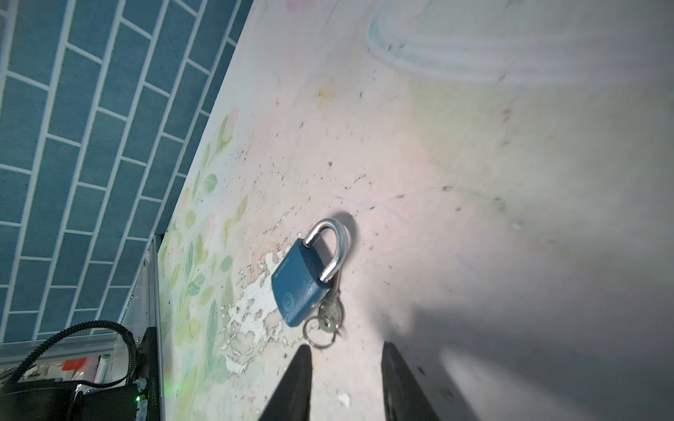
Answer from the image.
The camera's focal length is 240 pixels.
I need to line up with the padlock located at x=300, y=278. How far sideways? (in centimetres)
2.3 cm to the left
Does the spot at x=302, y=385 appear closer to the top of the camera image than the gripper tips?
no
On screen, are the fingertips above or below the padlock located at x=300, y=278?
below
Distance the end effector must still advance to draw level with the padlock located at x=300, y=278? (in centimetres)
4.7 cm
